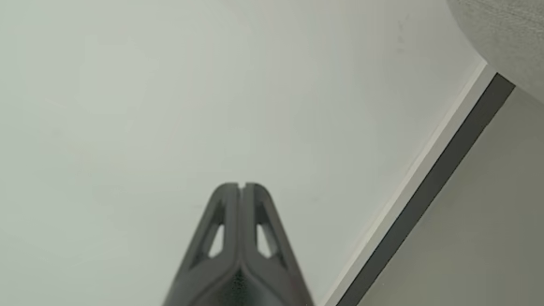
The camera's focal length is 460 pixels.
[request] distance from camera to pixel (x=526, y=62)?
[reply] 31.3 cm
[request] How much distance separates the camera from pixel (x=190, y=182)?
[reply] 71.9 cm
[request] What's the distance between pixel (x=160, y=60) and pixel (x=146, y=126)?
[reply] 10.4 cm
